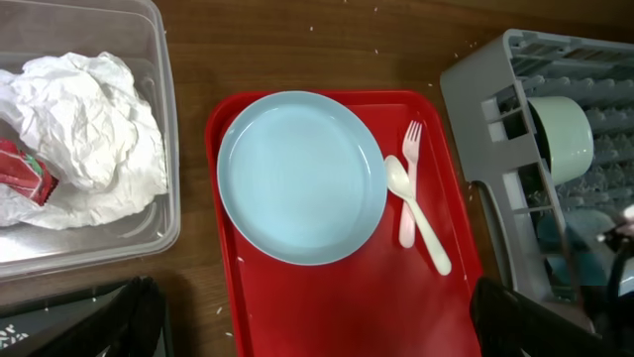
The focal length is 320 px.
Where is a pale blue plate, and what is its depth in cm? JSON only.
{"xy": [300, 178], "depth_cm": 35.0}
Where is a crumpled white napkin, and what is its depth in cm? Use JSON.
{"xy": [89, 118], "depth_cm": 26.8}
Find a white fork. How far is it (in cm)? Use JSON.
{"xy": [413, 139], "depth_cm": 41.1}
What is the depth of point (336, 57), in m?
0.408
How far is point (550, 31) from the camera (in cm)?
59.9
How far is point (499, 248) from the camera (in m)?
0.418
